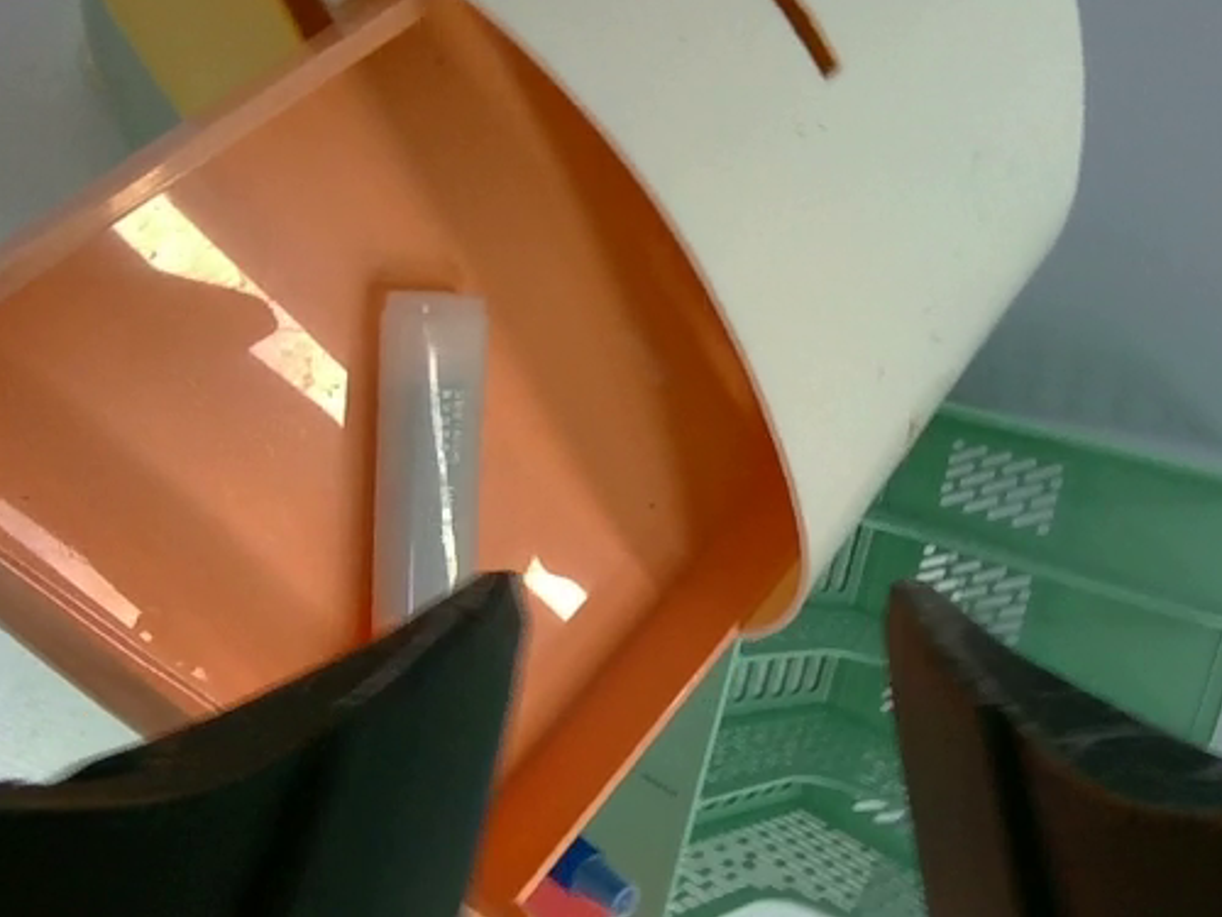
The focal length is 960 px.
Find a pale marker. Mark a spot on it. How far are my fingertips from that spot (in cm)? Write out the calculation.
Where the fingertips would meet: pixel (699, 594), depth ~ 14.9 cm
Pale marker: pixel (428, 465), depth ~ 20.7 cm
Forward = object depth - fingertip depth = 20.7 - 14.9 = 5.8 cm
Right of the fingertips ~ -6.0 cm
Down from the fingertips ~ -2.1 cm
Total distance = sqrt(forward**2 + right**2 + down**2) = sqrt(5.8**2 + (-6.0)**2 + (-2.1)**2) = 8.6 cm
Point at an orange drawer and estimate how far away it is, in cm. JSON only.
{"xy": [191, 456], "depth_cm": 18.2}
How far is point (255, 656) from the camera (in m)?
0.200
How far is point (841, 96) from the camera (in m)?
0.201
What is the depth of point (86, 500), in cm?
17.2
